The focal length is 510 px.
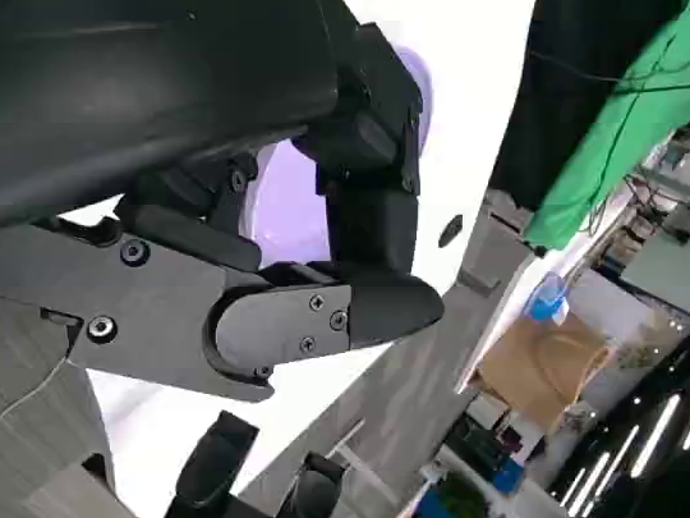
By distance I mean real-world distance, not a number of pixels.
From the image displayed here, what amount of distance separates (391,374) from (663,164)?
1837mm

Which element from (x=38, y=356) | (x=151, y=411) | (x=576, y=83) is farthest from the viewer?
(x=38, y=356)

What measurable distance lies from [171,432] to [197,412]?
0.027m

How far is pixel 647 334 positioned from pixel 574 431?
123.9 cm

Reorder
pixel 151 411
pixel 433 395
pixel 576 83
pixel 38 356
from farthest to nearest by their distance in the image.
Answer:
pixel 433 395, pixel 38 356, pixel 576 83, pixel 151 411

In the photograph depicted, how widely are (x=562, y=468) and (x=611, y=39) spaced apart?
4.937 m

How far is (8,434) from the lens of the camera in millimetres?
1232

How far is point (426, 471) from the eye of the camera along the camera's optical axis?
15.979 feet

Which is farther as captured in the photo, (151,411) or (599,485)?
(599,485)

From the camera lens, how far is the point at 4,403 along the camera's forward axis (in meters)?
1.176

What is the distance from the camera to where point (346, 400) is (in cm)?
263.4

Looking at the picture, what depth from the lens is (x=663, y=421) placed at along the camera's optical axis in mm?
4181

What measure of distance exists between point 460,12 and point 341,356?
0.419 metres

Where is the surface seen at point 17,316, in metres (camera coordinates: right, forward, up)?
(-0.703, 1.074, -0.124)

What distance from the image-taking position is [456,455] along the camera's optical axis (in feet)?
15.858

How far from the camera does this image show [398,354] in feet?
9.052

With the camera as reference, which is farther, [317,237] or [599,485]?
[599,485]

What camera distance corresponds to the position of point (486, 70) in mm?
508

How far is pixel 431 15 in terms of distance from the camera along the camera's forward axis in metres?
0.383

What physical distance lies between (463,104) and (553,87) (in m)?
0.318

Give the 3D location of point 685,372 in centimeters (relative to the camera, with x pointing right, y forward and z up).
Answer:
(289.7, 425.3, -97.3)

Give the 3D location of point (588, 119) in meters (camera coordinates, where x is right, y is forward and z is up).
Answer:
(0.361, 0.738, 0.208)

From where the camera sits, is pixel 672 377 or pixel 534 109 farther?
pixel 672 377
